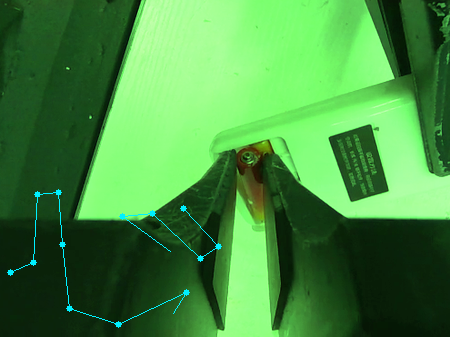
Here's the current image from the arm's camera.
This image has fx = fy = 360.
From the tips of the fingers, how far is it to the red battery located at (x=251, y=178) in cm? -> 0.7
